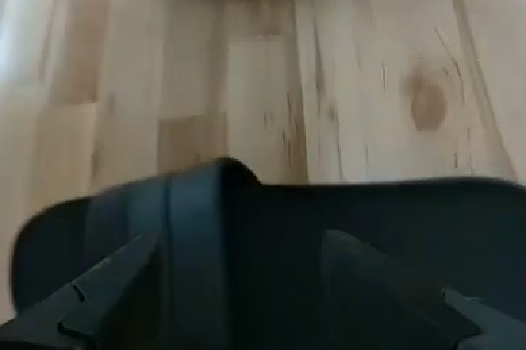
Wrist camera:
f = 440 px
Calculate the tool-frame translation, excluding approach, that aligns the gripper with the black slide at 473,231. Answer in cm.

You'd move 10.4 centimetres right and 3.2 centimetres down.

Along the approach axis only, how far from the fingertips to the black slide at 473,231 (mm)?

73 millimetres along the approach axis.

